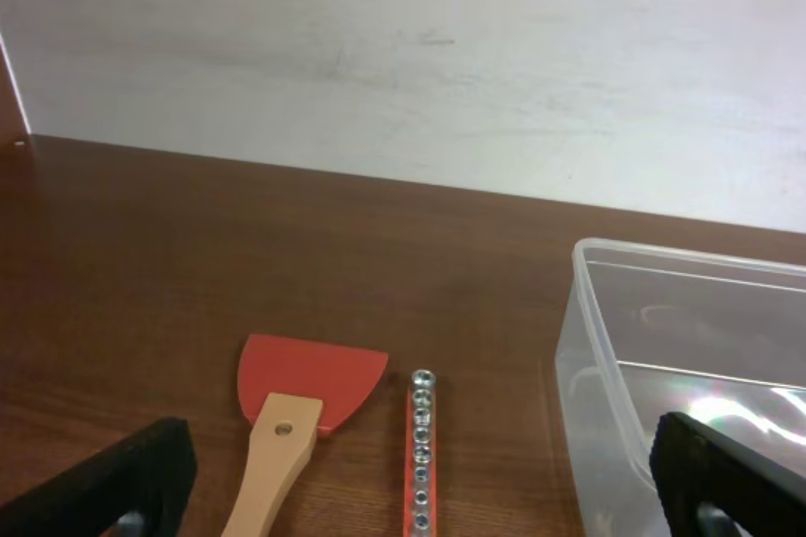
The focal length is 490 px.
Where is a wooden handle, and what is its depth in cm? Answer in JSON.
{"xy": [284, 430], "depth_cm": 27.6}
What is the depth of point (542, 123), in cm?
57.5
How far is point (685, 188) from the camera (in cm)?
60.4
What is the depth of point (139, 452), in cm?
7.8
